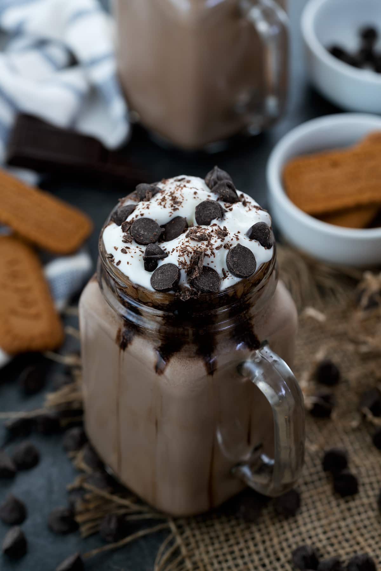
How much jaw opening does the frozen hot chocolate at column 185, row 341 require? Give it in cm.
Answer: 8 cm
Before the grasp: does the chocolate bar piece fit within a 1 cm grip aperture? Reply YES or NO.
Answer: NO
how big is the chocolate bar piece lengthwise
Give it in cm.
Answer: 8 cm
